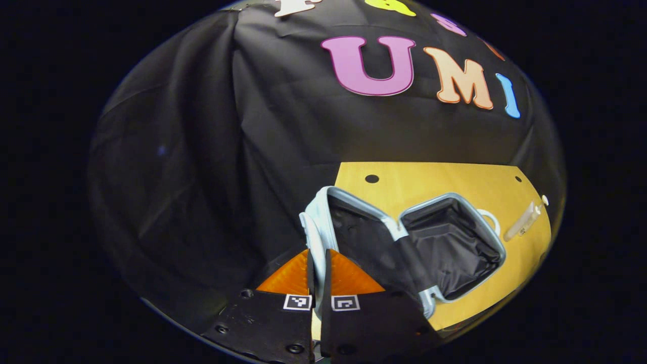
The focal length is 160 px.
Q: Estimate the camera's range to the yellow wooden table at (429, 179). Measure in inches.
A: 21.6 inches
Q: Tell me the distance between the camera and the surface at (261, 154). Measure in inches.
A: 27.4 inches
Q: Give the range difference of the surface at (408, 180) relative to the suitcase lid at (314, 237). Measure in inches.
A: 16.7 inches
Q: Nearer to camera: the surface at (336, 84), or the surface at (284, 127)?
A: the surface at (336, 84)
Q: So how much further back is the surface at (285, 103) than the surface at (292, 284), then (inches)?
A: 19.3 inches
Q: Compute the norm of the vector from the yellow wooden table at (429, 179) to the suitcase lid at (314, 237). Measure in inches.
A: 23.6 inches
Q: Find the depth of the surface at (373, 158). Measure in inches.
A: 26.5 inches
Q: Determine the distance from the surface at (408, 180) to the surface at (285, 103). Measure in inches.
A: 23.8 inches
